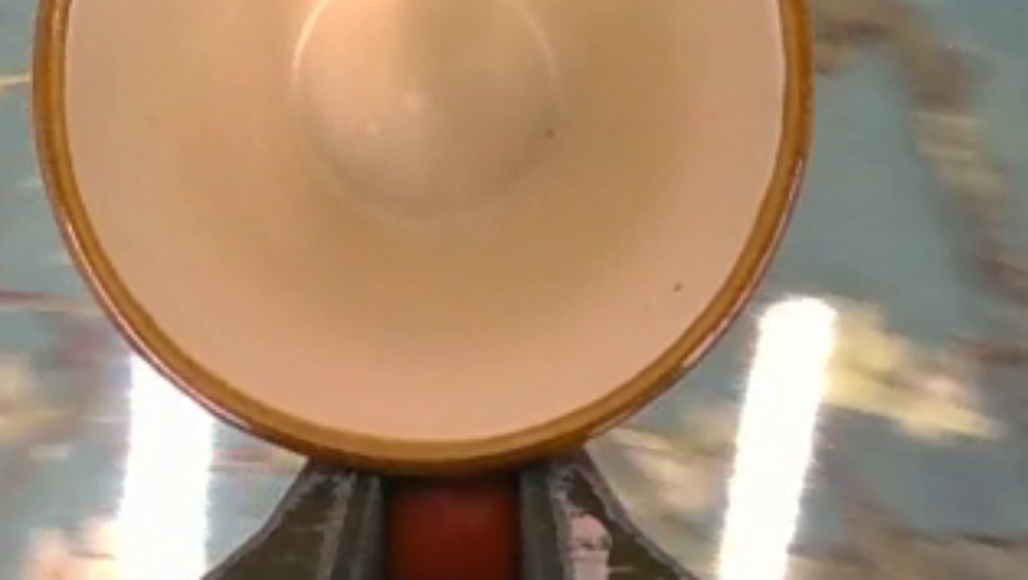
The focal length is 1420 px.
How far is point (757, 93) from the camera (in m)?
0.114
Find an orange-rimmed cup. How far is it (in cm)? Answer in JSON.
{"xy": [423, 83], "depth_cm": 11.7}
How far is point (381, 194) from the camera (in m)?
0.119
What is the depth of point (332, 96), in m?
0.118
